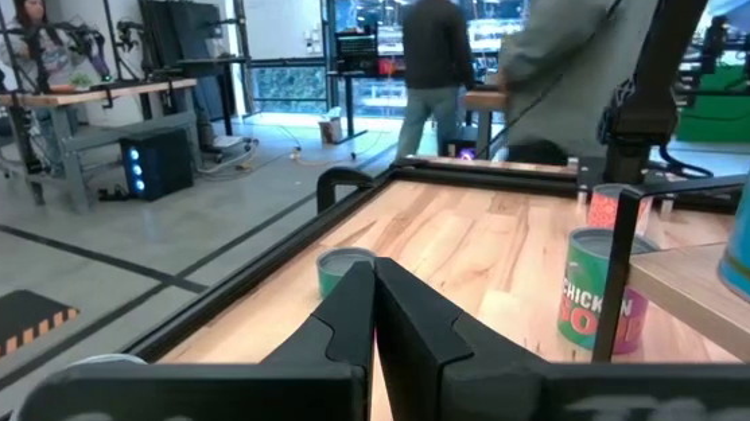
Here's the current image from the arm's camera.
Q: How far in front of the end effector tip, along its axis, is the green can at (590, 240) (cm)? Just the number.
A: 24.0
Q: Approach-axis distance from fingertips to the small teal can at (737, 266), please. Use cm. Just the number.
A: 5.0
Q: From the wrist camera view, is the small teal can at (737, 266) on the gripper's left side?
A: no
Q: sideways move needed to align with the green can at (590, 240) (cm)?
A: right 21.0
